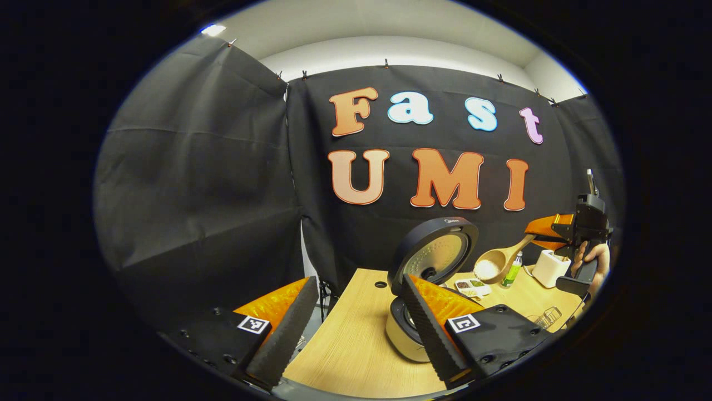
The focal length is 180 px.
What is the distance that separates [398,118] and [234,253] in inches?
39.63

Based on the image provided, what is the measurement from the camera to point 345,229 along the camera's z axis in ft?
3.295

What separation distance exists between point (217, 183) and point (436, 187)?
92.3 cm

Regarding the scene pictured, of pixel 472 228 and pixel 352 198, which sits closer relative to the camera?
pixel 472 228

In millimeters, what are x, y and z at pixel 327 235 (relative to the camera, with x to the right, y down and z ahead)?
(-185, 233, 1101)

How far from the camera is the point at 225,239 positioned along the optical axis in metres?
0.498

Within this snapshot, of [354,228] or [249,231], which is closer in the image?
[249,231]

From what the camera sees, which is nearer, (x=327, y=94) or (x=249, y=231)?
(x=249, y=231)

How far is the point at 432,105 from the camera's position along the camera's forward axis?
2.395 ft

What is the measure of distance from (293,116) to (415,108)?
28.58 inches

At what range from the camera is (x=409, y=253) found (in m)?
0.326

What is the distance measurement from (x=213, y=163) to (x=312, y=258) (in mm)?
870

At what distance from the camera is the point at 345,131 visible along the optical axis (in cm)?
89.0

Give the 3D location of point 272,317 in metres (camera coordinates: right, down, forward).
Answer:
(-0.050, 0.078, 0.077)

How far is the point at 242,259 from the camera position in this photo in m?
0.564

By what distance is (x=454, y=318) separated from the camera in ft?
0.216

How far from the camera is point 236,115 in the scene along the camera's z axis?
0.554 meters

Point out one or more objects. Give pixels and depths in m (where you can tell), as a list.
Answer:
- wooden table (350, 345)
- wooden spoon (492, 267)
- rice cooker (401, 335): 0.285 m
